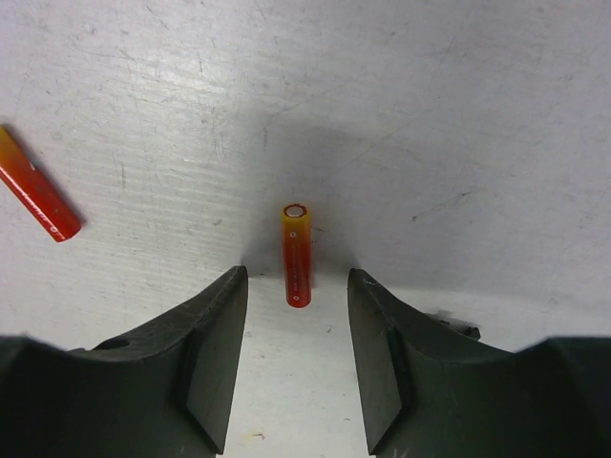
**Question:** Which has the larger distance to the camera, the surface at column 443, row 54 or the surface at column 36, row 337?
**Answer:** the surface at column 36, row 337

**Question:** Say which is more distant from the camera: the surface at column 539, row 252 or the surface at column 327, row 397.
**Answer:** the surface at column 327, row 397

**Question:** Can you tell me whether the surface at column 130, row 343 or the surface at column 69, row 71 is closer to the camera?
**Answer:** the surface at column 130, row 343

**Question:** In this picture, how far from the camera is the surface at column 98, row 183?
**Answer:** 5.2 in

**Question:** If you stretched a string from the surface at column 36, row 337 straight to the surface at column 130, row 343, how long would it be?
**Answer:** 6.5 in

